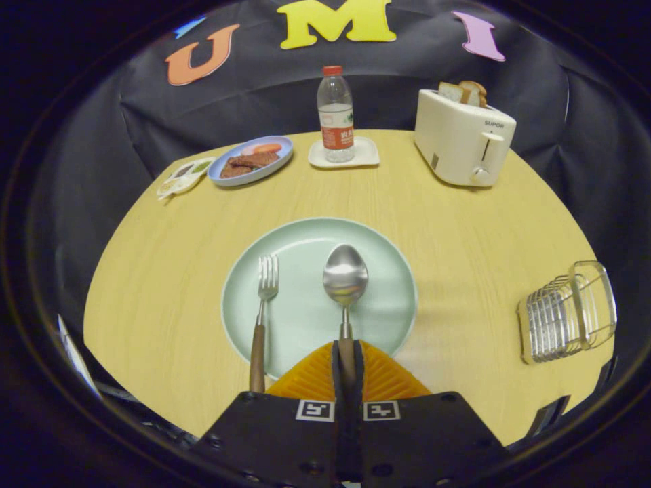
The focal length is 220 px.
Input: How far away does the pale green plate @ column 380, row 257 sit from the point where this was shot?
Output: 9.7 in
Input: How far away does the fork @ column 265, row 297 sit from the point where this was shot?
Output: 9.3 in
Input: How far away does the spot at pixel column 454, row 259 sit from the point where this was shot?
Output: 9.6 in
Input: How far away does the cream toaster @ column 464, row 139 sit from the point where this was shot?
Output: 9.7 in
